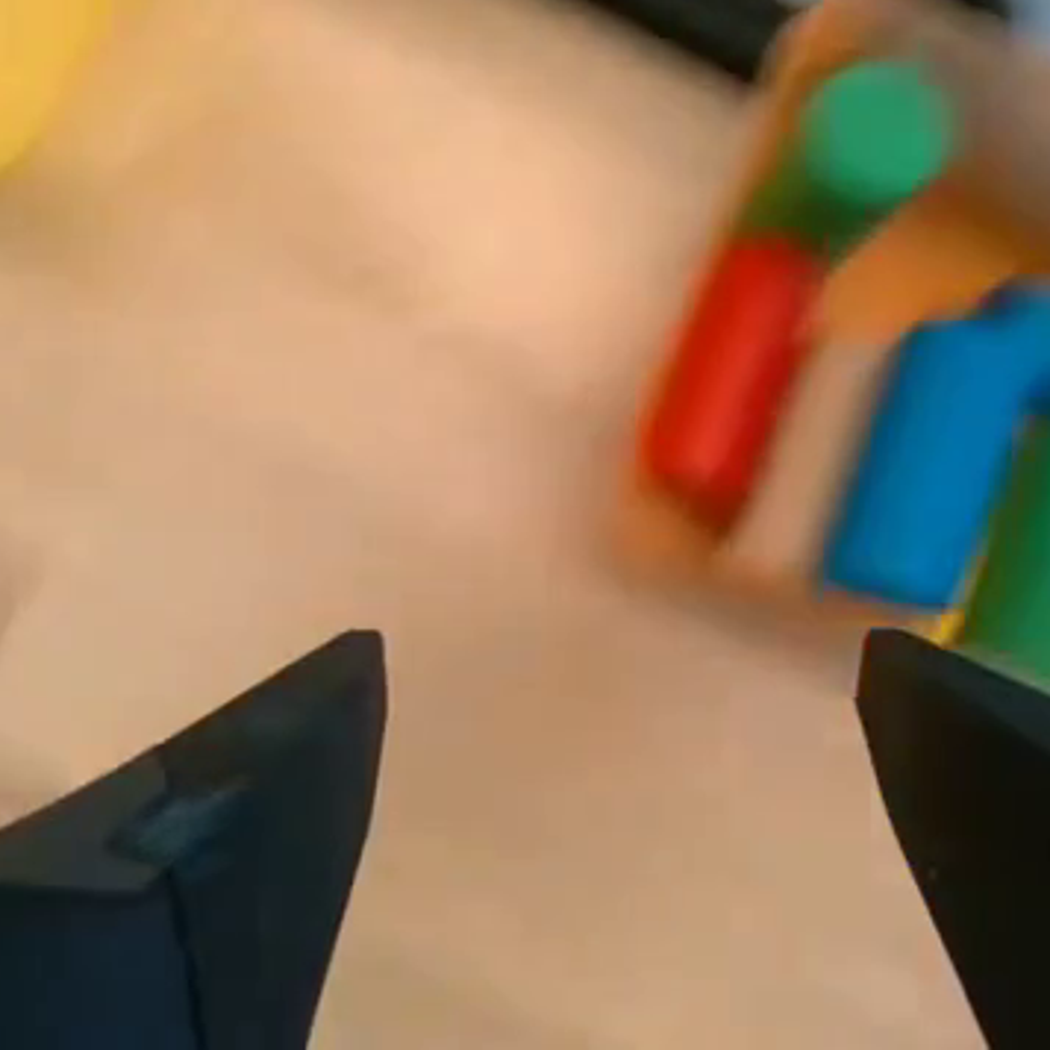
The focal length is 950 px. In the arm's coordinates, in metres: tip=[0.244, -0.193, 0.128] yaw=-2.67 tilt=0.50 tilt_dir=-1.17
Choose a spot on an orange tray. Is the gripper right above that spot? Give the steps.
Orange tray: at (792, 551)
Where the gripper would land: (566, 663)
Gap right in the image ~ 0.043 m
Gap up in the image ~ 0.023 m
Image right, in the arm's axes = (cos(yaw), sin(yaw)) = (cos(-2.67), sin(-2.67)) = (-0.891, -0.454)
Image up, in the arm's axes = (-sin(yaw), cos(yaw)) = (0.454, -0.891)
Move = gap right * image right + gap up * image up = 0.043 * (-0.891, -0.454) + 0.023 * (0.454, -0.891) = (-0.028, -0.040) m
New position = tip + move = (0.244, -0.193) + (-0.028, -0.040) = (0.216, -0.233) m
Distance to move = sqrt((-0.028)**2 + (-0.040)**2) = 0.049 m
Lined up (within 0.02 m)? 0.049 >= 0.02, so no
